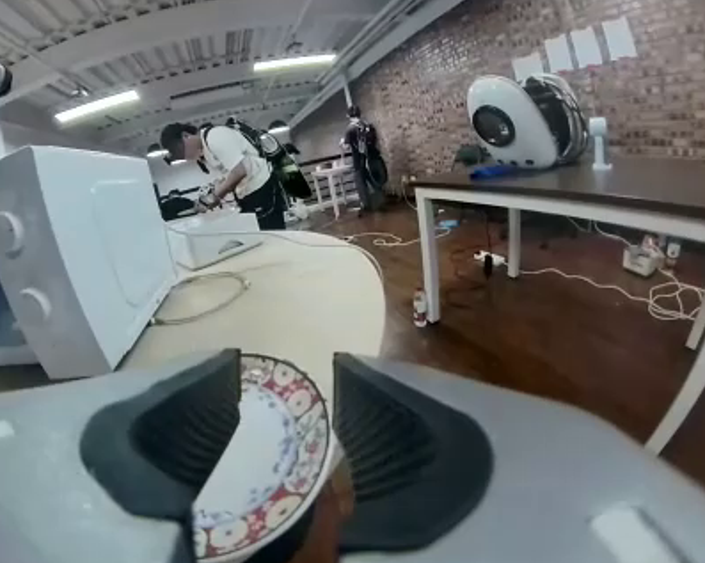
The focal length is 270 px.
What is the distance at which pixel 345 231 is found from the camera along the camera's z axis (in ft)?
10.268

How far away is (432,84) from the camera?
9.109 ft

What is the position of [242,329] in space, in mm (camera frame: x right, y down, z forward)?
(-126, 60, 303)

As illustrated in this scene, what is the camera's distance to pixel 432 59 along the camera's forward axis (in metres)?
2.577

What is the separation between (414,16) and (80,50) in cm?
383.7

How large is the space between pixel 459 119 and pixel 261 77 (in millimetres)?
3192

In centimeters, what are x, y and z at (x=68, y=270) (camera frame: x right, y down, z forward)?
(-23.7, 0.4, 15.2)

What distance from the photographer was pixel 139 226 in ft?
0.983

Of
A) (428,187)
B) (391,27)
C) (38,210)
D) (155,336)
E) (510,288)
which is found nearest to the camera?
(38,210)

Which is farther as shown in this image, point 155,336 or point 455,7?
point 455,7

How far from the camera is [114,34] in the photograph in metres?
1.232

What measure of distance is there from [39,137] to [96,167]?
4611 millimetres

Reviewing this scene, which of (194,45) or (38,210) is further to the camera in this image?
(194,45)

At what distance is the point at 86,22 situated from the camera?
0.953 m

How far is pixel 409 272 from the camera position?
1989 mm

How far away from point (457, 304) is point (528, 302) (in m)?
0.384

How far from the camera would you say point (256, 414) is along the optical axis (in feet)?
0.625

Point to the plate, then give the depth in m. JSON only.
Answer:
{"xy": [256, 460], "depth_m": 0.158}
